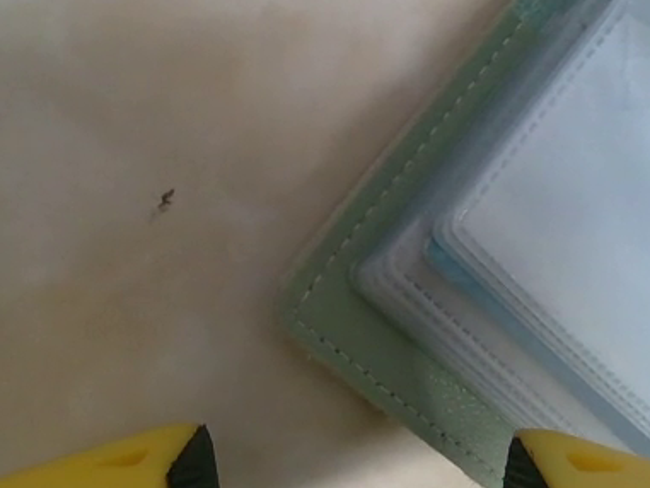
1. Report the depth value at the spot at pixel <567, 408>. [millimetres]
108 millimetres
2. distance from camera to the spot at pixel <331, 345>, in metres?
0.102 metres
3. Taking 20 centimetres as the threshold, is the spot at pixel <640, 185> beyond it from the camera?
No
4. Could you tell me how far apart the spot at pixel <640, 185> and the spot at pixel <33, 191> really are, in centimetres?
8.7 centimetres
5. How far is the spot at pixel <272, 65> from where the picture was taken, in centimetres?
9.2 centimetres
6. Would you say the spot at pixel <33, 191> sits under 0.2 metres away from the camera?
Yes
